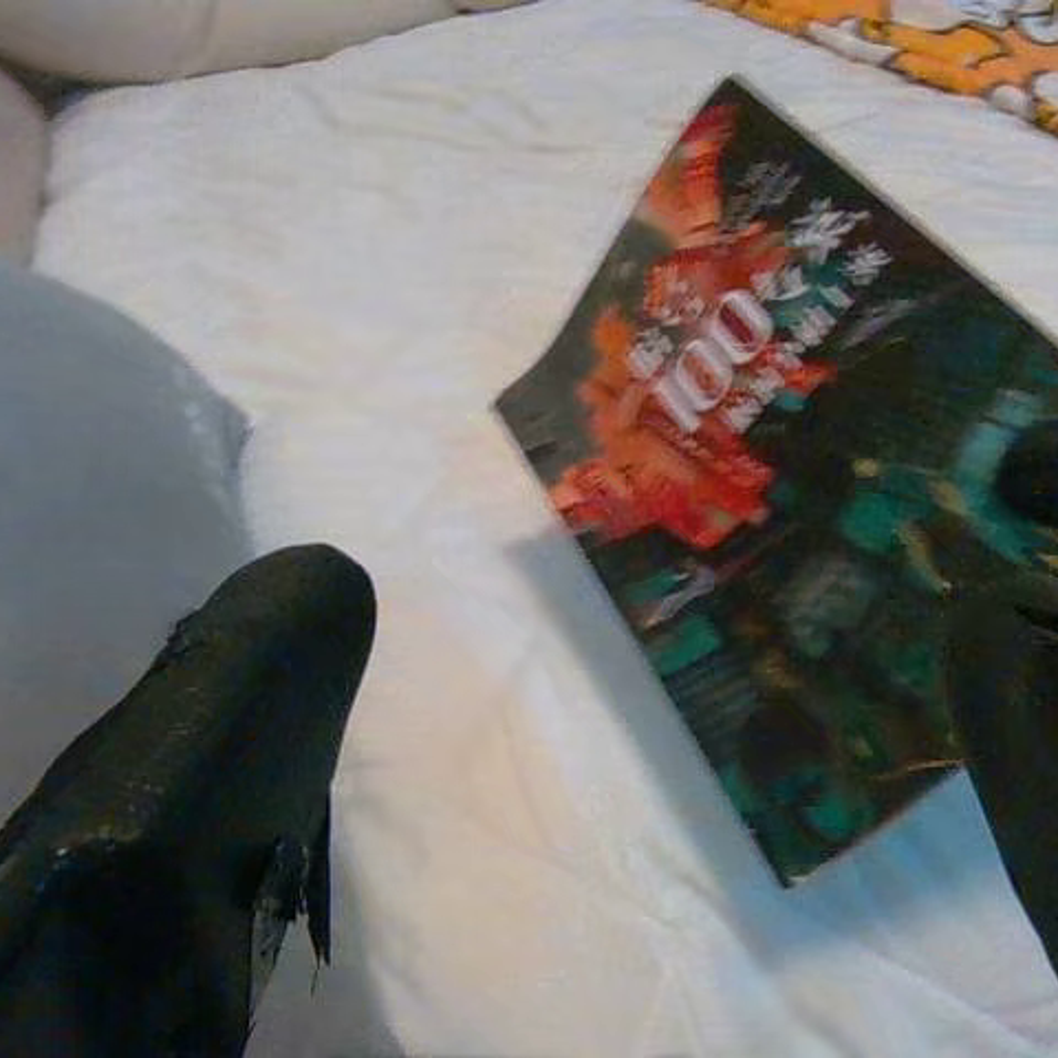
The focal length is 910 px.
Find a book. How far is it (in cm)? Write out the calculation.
Location: (772, 413)
Edges: (612, 593), (1007, 304)
Apparent size = √((1007 - 612)² + (593 - 304)²) = 489 px
Physical size ≈ 14.1 cm
Depth = focal length × physical size / apparent size = 910 × 14.1 / 489 = 26.2 cm
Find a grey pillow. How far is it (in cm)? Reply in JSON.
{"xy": [56, 508], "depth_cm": 23.7}
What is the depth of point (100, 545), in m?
0.24
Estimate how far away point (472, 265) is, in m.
0.60
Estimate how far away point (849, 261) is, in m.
0.24
